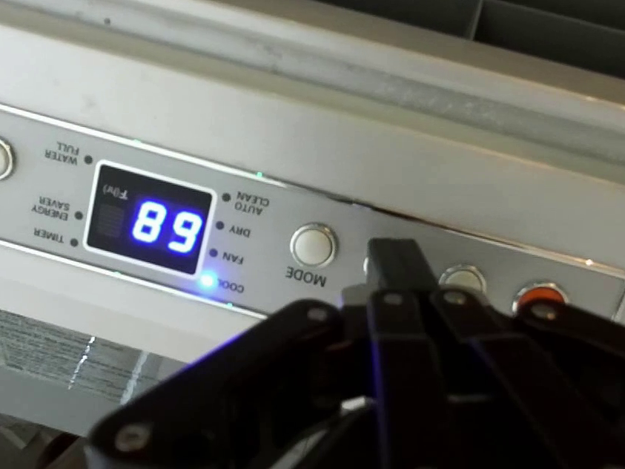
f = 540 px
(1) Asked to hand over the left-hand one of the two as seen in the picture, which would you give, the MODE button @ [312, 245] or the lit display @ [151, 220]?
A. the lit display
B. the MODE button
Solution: A.
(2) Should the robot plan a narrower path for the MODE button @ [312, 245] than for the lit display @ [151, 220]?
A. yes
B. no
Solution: A.
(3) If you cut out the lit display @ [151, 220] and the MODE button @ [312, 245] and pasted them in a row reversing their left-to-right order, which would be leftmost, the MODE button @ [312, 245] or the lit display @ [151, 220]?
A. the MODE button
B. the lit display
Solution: A.
